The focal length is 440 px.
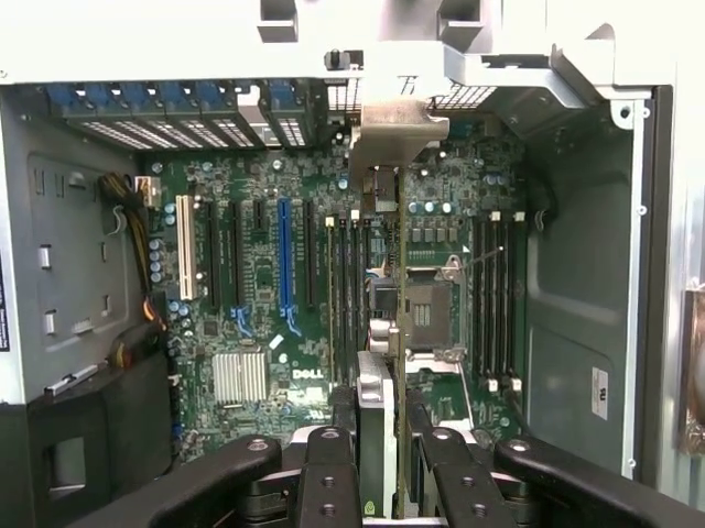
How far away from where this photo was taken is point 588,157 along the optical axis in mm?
278

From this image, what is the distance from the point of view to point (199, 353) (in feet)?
1.221

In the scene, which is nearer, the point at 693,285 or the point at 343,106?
the point at 693,285

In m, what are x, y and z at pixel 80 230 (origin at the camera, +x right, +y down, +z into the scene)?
(-0.179, -0.026, 0.285)

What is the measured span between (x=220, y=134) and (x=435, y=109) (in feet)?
0.526

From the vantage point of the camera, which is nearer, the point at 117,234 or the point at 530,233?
the point at 117,234

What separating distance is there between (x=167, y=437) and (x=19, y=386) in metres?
0.148

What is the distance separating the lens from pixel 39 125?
0.802 ft

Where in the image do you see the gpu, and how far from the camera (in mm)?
(378, 418), 125 mm

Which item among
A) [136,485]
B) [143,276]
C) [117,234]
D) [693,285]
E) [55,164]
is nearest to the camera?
[693,285]

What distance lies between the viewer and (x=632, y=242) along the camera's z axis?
8.96 inches

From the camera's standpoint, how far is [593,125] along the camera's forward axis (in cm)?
25.9

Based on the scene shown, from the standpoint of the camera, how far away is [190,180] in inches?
14.12

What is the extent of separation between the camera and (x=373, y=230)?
0.370 metres

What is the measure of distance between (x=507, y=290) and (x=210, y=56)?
290mm

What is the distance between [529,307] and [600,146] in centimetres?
15.8

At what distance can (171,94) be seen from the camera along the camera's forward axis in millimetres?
243

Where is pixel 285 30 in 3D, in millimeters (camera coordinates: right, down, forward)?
(-52, -191, 343)
